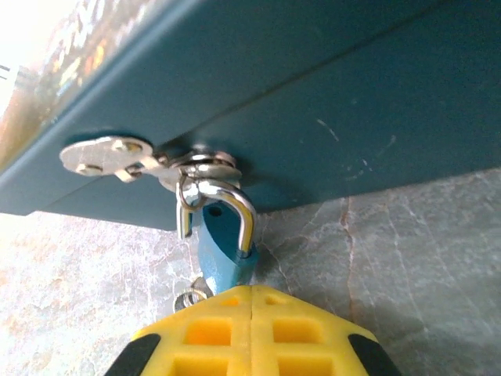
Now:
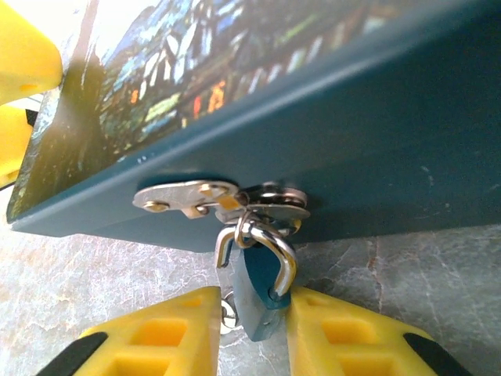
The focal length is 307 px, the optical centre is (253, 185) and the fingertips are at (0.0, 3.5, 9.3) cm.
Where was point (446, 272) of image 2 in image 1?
[414, 220]
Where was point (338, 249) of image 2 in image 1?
[312, 207]
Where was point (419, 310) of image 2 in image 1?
[388, 259]
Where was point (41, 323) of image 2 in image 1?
[37, 303]
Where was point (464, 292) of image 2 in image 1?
[430, 238]
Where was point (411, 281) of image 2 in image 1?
[380, 232]
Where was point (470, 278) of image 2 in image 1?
[436, 224]
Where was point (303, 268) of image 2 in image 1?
[280, 228]
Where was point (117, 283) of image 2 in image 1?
[106, 258]
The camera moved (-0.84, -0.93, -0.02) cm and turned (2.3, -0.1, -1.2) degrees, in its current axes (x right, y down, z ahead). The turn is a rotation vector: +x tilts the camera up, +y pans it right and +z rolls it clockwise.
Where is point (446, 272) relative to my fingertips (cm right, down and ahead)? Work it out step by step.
Match in image 1: (414, 220)
Lens distortion: small
With the camera's turn undone = (414, 220) rotated by (-2.3, 0.1, 1.2) degrees = (415, 236)
Parallax in y = 236 − 272 = -36 px
Pixels from centre = 236 − 185 = 51 px
Depth = (focal length × move down − pixels from centre × move ahead) / parallax = (307 × (-0.93) − 51 × (-0.02)) / (-36) = (-285.51 − (-1.02)) / (-36) = -284.49 / (-36) = 7.9 cm
Right of the camera = (x − centre x) × depth / focal length = (446 − 253) × 7.9 / 307 = 5.0 cm
Down from the camera = (y − centre y) × depth / focal length = (272 − 185) × 7.9 / 307 = 2.2 cm
From the fingertips = (right, down, depth) − fingertips = (5.0, 2.2, 7.9) − (0.0, 3.5, 9.3) = (5.0, -1.3, -1.4) cm
Would the fingertips close on that exact spot? no
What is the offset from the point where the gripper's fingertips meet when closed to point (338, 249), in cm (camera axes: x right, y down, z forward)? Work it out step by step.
Match in image 1: (312, 207)
Lens distortion: small
With the camera's turn undone = (312, 207) rotated by (-2.3, 0.1, 1.2) degrees = (312, 221)
Parallax in y = 221 − 249 = -28 px
Pixels from centre = 221 − 185 = 36 px
Depth = (focal length × move down − pixels from centre × move ahead) / parallax = (307 × (-0.93) − 36 × (-0.02)) / (-28) = (-285.51 − (-0.72)) / (-28) = -284.79 / (-28) = 10.2 cm
Right of the camera = (x − centre x) × depth / focal length = (338 − 253) × 10.2 / 307 = 2.8 cm
Down from the camera = (y − centre y) × depth / focal length = (249 − 185) × 10.2 / 307 = 2.1 cm
From the fingertips = (right, down, depth) − fingertips = (2.8, 2.1, 10.2) − (0.0, 3.5, 9.3) = (2.8, -1.4, 0.9) cm
Would the fingertips close on that exact spot? maybe
